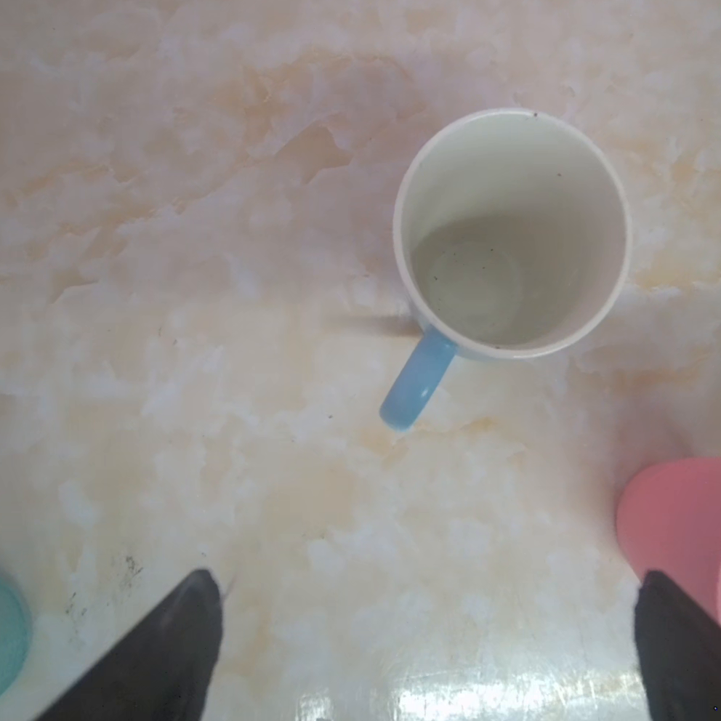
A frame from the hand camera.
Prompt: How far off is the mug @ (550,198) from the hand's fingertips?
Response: 16.1 centimeters

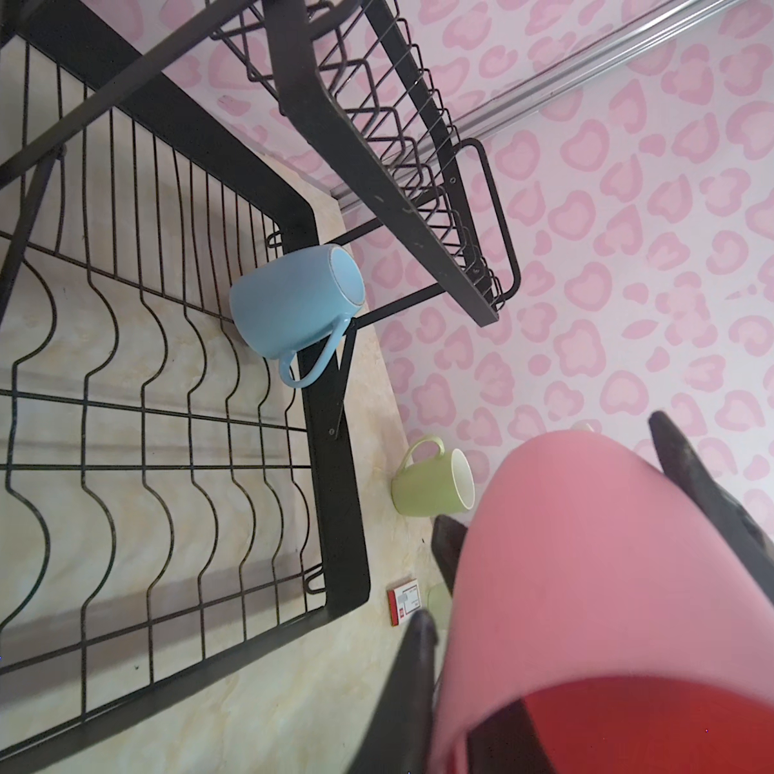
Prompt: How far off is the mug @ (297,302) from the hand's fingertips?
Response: 33.9 centimeters

